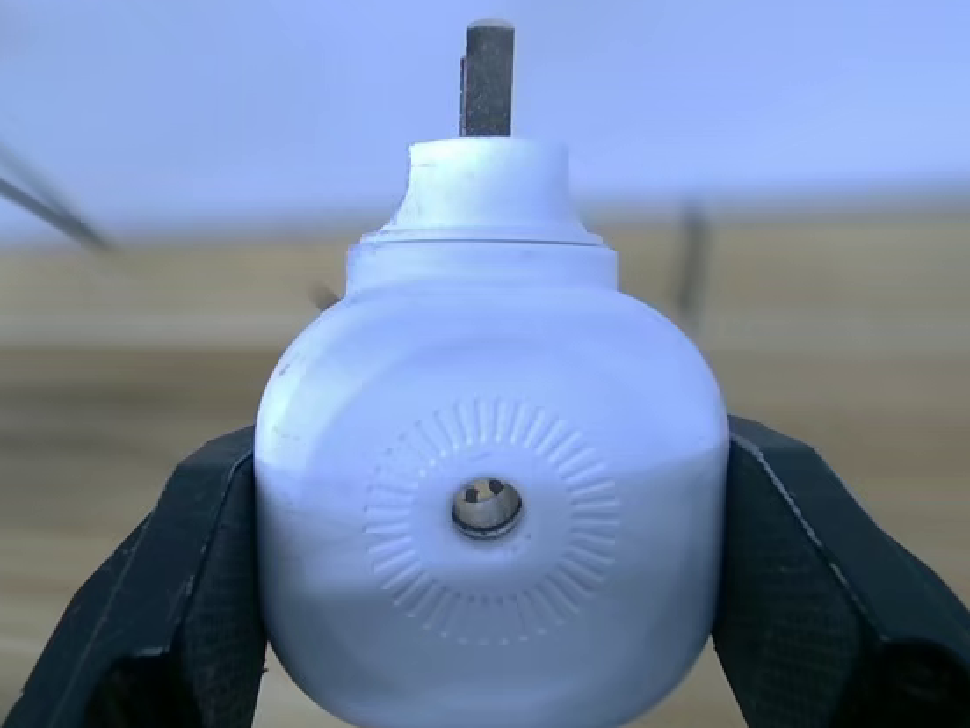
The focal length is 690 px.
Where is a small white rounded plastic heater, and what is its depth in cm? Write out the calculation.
Location: (491, 435)
Endpoints: (257, 429), (726, 429)
Size in pixels = 726 - 257 = 469 px
Physical size: about 5.5 cm
Depth = focal length * physical size / size in pixels = 690 * 5.5 / 469 = 8.1 cm
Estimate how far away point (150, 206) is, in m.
0.354
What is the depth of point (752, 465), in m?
0.077
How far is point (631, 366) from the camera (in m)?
0.078
